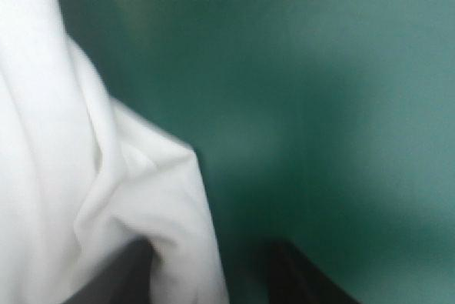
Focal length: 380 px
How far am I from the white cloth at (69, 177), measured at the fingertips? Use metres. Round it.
Around 0.05 m, I'd say.
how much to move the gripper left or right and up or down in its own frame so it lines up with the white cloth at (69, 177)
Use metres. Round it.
You'd move 0.04 m to the left and 0.03 m up.
